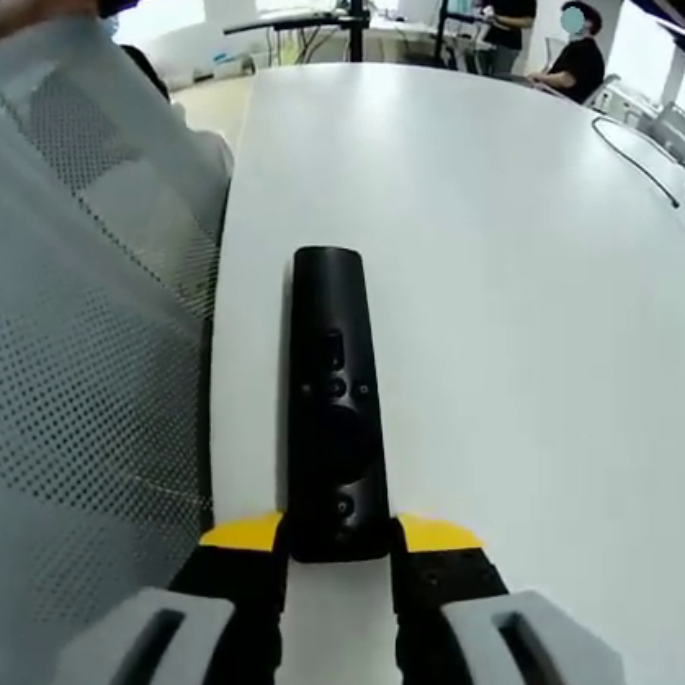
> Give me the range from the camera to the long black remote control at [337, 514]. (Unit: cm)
About 11.1 centimeters.
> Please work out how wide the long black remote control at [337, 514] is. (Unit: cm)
About 3.4 centimeters.
